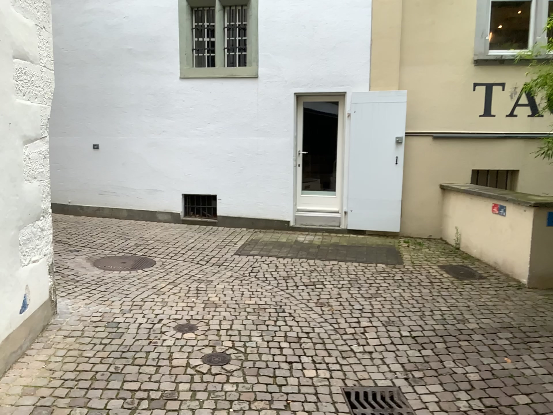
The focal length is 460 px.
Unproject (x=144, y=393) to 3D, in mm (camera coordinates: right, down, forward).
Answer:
(-773, 1128, 2801)

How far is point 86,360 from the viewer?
315cm

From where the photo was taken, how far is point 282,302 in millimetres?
4500

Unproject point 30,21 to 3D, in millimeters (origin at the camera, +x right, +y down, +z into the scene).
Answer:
(-1747, -1344, 3330)

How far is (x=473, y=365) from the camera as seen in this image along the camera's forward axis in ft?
10.8

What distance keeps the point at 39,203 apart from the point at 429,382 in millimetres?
3125

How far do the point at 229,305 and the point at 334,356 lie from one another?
1308mm

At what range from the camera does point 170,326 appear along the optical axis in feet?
12.5

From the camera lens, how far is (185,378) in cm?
300

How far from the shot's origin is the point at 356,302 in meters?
4.55

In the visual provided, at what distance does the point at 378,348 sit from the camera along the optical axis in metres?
3.57

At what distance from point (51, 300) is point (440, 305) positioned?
355 centimetres

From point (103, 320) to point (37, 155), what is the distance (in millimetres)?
1432

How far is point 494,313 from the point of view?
425cm

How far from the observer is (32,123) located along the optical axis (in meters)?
3.36

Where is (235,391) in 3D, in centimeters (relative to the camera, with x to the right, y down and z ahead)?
(-23, 114, 288)
